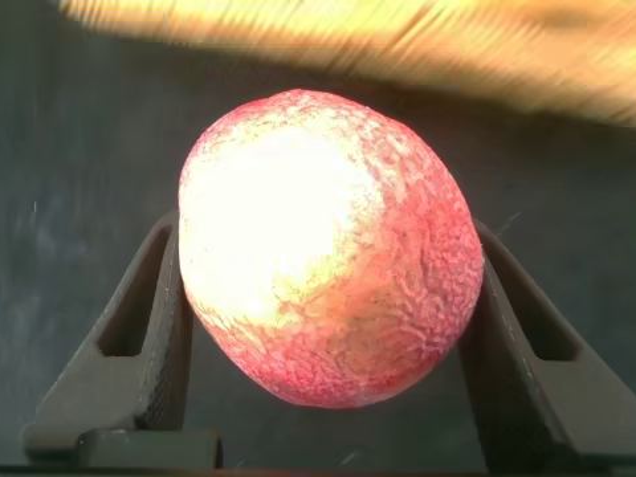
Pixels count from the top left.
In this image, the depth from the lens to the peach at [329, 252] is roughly 0.078m.
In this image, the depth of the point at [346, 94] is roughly 0.193m.
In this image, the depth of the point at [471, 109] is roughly 0.202m.
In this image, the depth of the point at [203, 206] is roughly 0.088m.
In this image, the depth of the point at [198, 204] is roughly 0.088m.
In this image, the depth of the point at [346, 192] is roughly 0.080m.
